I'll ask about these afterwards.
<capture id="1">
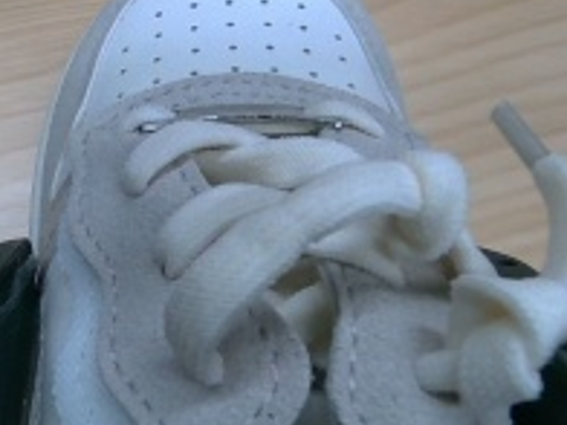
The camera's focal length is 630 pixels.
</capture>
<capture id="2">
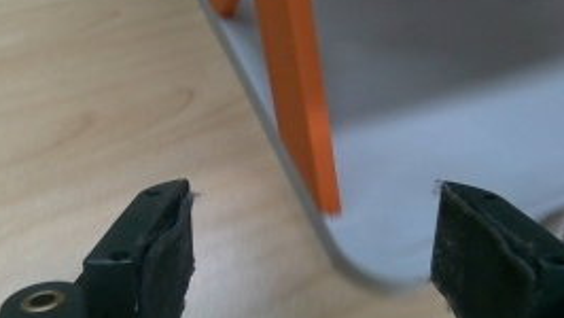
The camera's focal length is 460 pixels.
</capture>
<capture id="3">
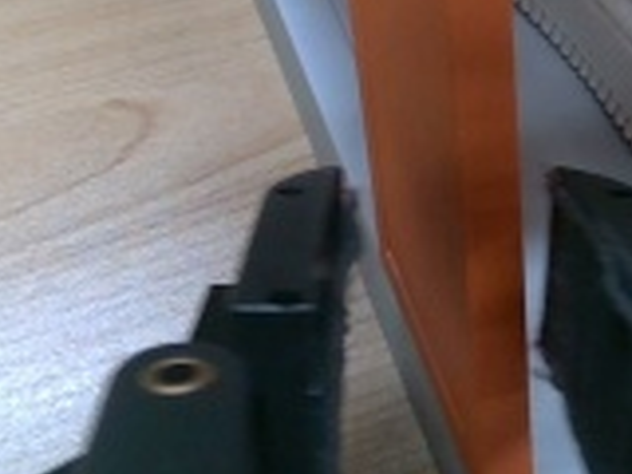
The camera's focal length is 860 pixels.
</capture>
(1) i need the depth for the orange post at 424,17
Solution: 8.2 centimetres
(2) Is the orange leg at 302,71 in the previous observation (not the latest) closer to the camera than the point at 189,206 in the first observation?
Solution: No
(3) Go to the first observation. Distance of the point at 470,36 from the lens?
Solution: 16.9 centimetres
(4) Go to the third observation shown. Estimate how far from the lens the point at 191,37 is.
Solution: 15.4 centimetres
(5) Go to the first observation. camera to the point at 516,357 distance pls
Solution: 6.2 centimetres
